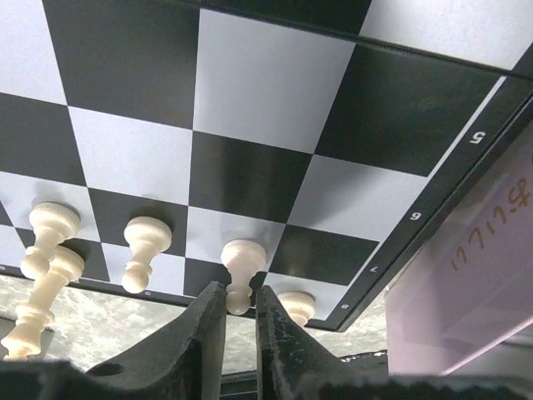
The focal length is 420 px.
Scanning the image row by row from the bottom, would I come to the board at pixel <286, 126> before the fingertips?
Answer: no
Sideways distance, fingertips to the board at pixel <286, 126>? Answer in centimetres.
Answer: right by 1.3 centimeters
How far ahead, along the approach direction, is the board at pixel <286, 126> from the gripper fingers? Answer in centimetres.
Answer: 0.6 centimeters
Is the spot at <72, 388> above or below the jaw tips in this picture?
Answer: below
